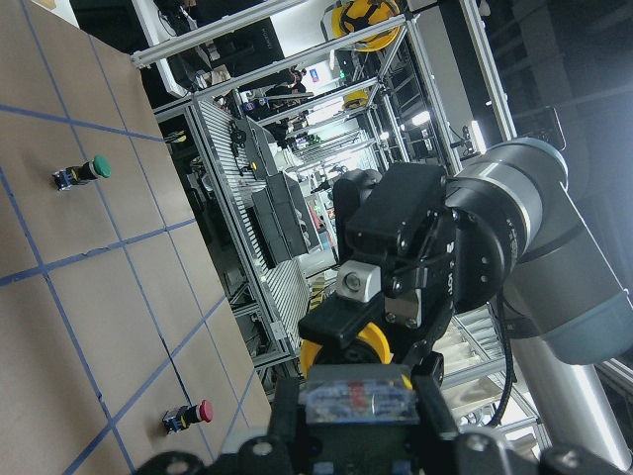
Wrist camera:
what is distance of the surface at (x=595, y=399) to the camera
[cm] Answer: 49.1 centimetres
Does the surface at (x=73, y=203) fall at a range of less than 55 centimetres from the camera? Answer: no
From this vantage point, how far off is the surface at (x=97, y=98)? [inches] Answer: 39.0 inches
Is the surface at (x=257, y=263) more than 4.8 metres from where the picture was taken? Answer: no
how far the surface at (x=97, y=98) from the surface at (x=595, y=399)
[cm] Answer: 103.8 centimetres
